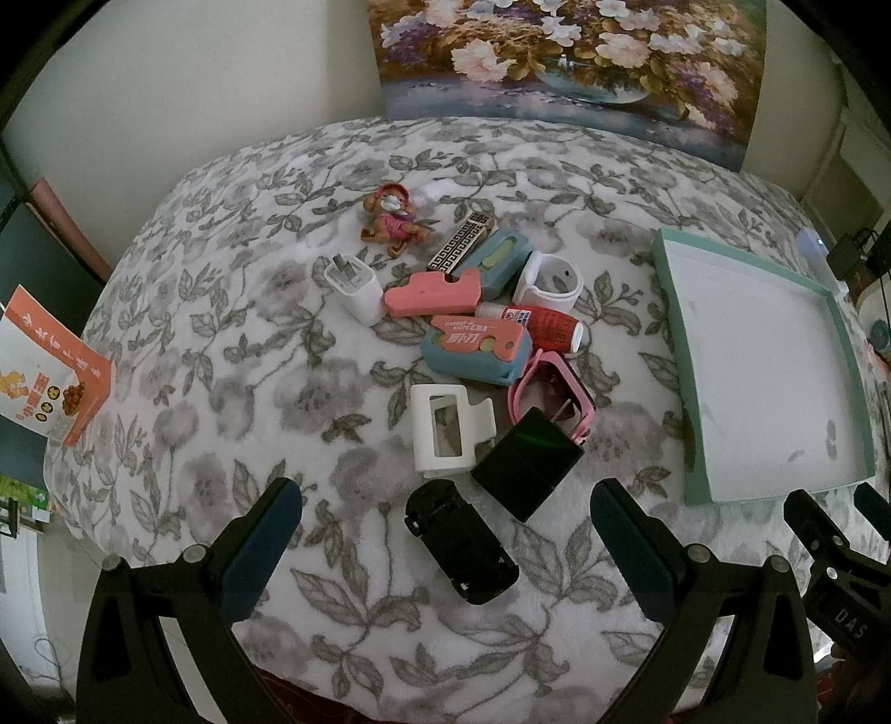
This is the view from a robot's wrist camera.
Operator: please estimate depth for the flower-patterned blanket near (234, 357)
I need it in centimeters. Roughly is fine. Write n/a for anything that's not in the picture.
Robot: 25
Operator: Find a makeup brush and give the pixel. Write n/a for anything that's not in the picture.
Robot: n/a
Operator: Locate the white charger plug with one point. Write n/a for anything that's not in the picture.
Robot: (353, 287)
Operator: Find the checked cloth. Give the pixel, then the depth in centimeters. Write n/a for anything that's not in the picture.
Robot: n/a
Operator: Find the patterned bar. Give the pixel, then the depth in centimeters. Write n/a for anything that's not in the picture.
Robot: (461, 247), 26 cm
